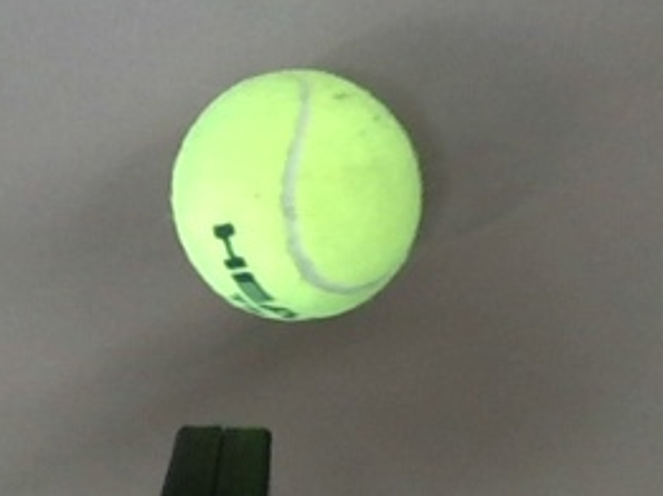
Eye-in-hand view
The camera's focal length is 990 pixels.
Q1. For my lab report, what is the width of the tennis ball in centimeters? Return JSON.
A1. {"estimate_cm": 6.4}

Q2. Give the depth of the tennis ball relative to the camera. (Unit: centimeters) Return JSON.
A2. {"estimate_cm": 23.8}

